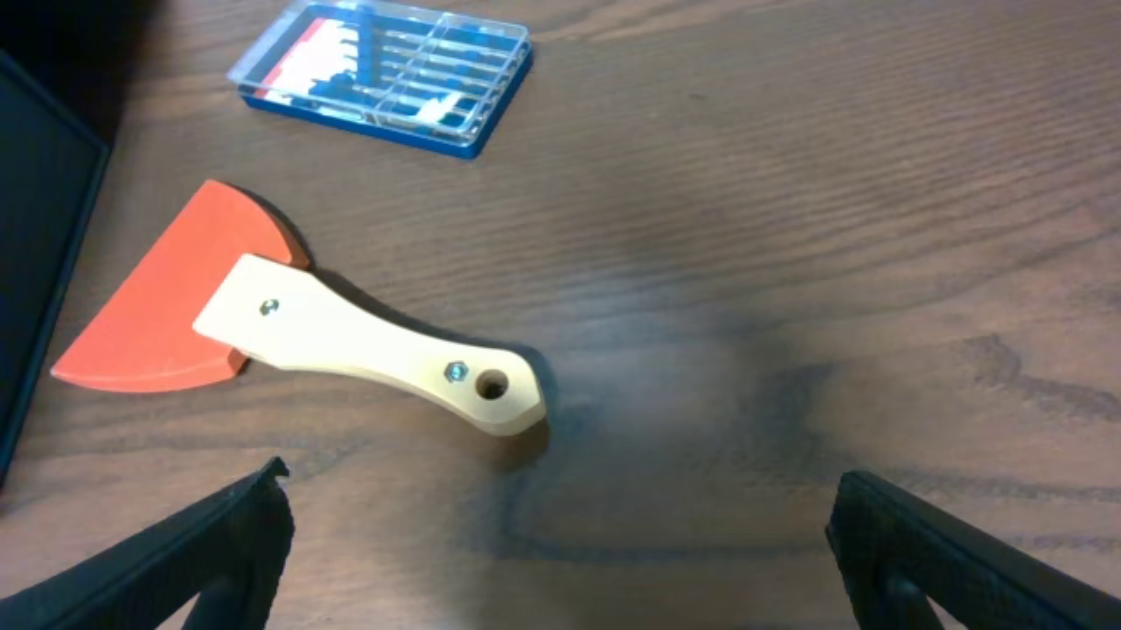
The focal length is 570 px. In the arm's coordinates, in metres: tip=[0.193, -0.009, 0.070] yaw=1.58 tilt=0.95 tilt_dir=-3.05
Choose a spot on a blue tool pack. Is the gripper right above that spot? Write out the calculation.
Blue tool pack: at (398, 72)
Spot straight below the gripper: (585, 568)
Offset right in the image: about -0.084 m
Offset up in the image: about 0.213 m
Image right, in the arm's axes = (cos(yaw), sin(yaw)) = (cos(1.58), sin(1.58)) = (-0.009, 1.000)
Image up, in the arm's axes = (-sin(yaw), cos(yaw)) = (-1.000, -0.009)
Move = offset right * image right + offset up * image up = -0.084 * (-0.009, 1.000) + 0.213 * (-1.000, -0.009) = (-0.212, -0.086) m
Target = tip + move = (0.193, -0.009) + (-0.212, -0.086) = (-0.019, -0.095) m
Distance to move = sqrt((-0.212)^2 + (-0.086)^2) = 0.229 m
Lined up (within 0.02 m)? 0.229 >= 0.02, so no
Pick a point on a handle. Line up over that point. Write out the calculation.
Handle: at (274, 314)
Spot straight below the gripper: (585, 568)
Offset right in the image: about -0.109 m
Offset up in the image: about 0.082 m
Image right, in the arm's axes = (cos(yaw), sin(yaw)) = (cos(1.58), sin(1.58)) = (-0.009, 1.000)
Image up, in the arm's axes = (-sin(yaw), cos(yaw)) = (-1.000, -0.009)
Move = offset right * image right + offset up * image up = -0.109 * (-0.009, 1.000) + 0.082 * (-1.000, -0.009) = (-0.081, -0.110) m
Target = tip + move = (0.193, -0.009) + (-0.081, -0.110) = (0.112, -0.119) m
Distance to move = sqrt((-0.081)^2 + (-0.110)^2) = 0.137 m
Lined up before the move (within 0.02 m)? 0.137 >= 0.02, so no
